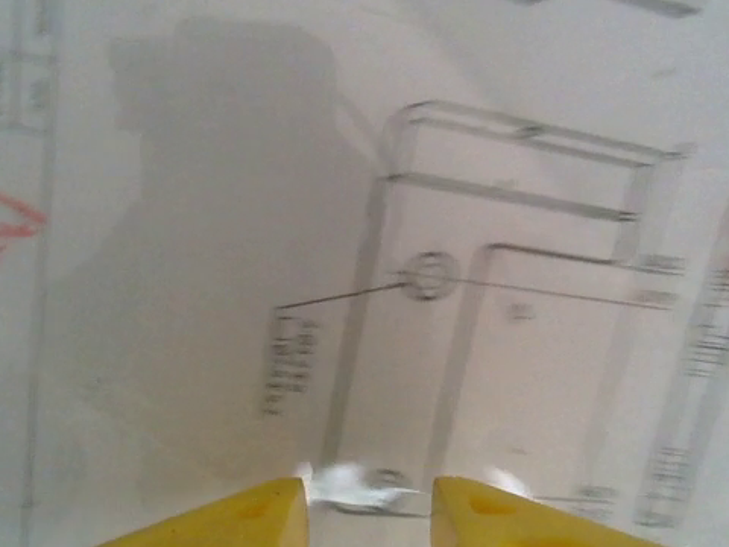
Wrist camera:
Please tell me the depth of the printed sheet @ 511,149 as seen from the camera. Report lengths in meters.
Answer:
0.097 m
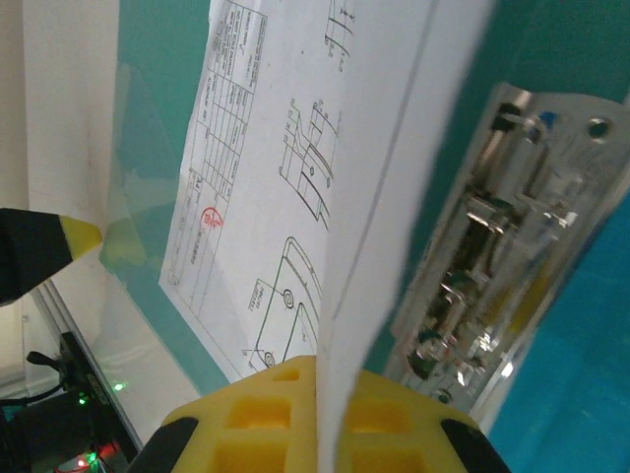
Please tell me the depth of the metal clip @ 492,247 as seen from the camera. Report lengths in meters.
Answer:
0.105 m
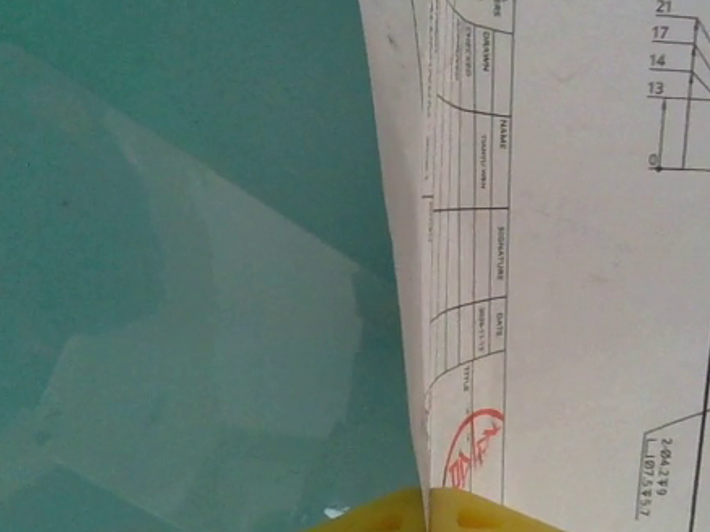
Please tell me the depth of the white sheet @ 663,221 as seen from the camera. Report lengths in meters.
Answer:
0.123 m
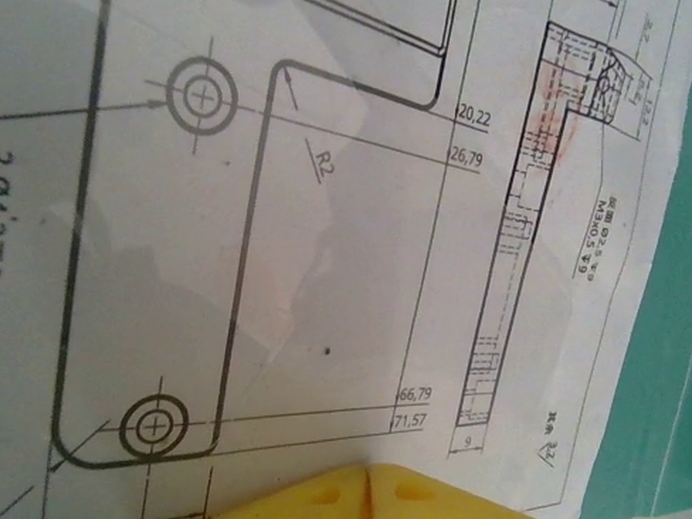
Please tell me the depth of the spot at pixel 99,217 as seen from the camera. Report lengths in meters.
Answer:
0.063 m
